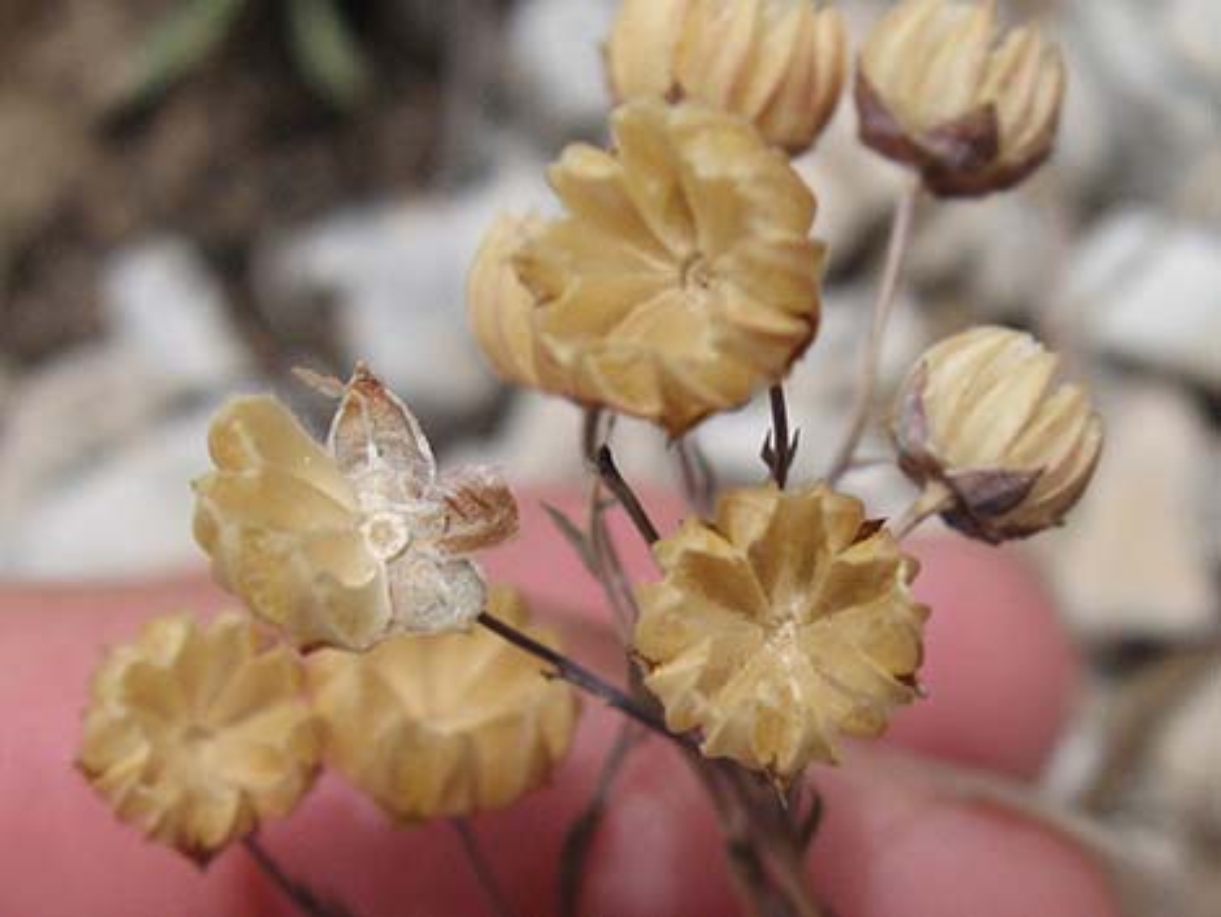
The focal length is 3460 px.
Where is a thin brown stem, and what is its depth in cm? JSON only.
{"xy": [876, 331], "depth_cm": 10.9}
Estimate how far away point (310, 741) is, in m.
0.109
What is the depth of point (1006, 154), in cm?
11.2
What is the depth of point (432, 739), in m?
0.108
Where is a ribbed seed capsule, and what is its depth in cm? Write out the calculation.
Position in the image: (655, 271)
Edge pixels: (489, 354), (811, 196)
Apparent size = sqrt((811 - 489)^2 + (354 - 196)^2) = 359 px
Real size ≈ 1.0 cm
Depth = focal length * real size / apparent size = 3460 * 1.0 / 359 = 9.6 cm
